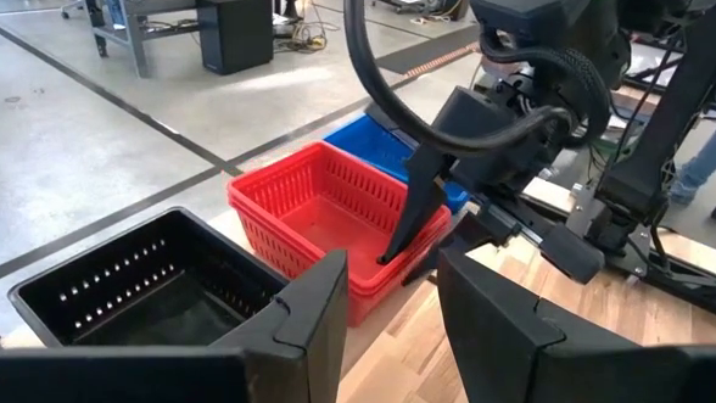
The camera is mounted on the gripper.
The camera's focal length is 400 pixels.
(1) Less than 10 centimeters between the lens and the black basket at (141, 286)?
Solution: no
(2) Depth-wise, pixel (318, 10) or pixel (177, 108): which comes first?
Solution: pixel (177, 108)
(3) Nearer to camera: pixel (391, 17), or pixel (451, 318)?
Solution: pixel (451, 318)
